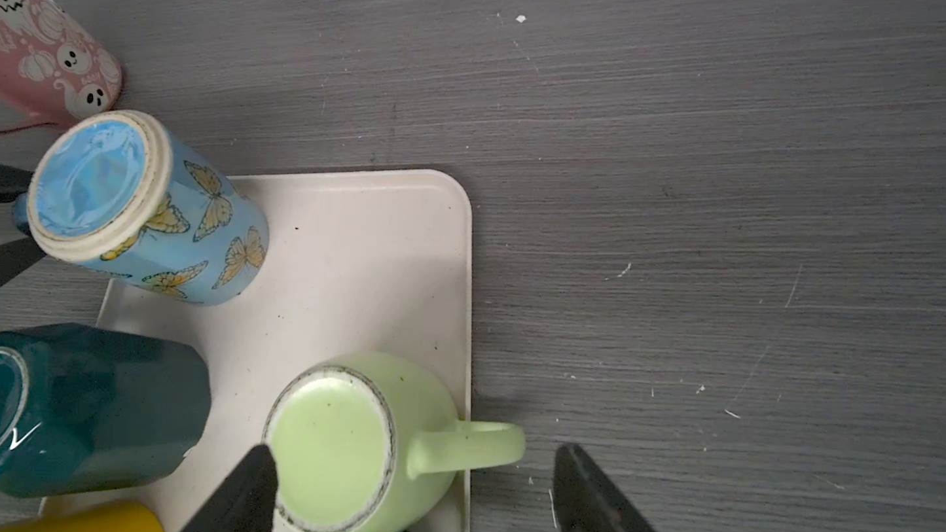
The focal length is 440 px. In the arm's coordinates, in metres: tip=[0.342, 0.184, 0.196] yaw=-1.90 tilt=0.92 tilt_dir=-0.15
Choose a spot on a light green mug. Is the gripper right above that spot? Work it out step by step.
Light green mug: at (334, 449)
Spot straight below the gripper: (468, 448)
Gap right in the picture: about -0.050 m
Gap up in the picture: about 0.001 m
Picture right, in the arm's axes = (cos(yaw), sin(yaw)) = (cos(-1.90), sin(-1.90)) = (-0.323, -0.946)
Picture up, in the arm's axes = (-sin(yaw), cos(yaw)) = (0.946, -0.323)
Move = gap right * picture right + gap up * picture up = -0.050 * (-0.323, -0.946) + 0.001 * (0.946, -0.323) = (0.017, 0.047) m
Target = tip + move = (0.342, 0.184) + (0.017, 0.047) = (0.359, 0.231) m
Distance to move = sqrt(0.017^2 + 0.047^2) = 0.050 m
Lined up (within 0.02 m)? 0.050 >= 0.02, so no
